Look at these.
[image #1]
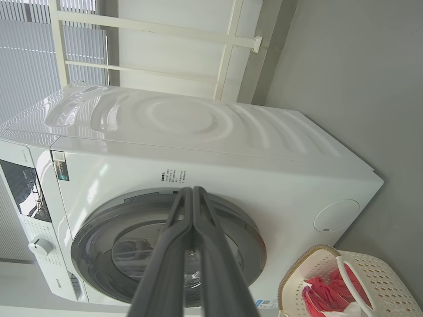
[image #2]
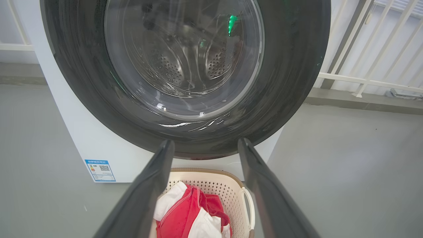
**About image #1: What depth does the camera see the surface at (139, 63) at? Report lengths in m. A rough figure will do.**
1.16

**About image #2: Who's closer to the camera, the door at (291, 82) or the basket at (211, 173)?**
door

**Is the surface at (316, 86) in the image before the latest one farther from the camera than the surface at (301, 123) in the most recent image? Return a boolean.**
false

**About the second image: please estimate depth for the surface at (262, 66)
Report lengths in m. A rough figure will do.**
0.36

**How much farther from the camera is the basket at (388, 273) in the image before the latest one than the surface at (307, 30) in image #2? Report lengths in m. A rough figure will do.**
0.15

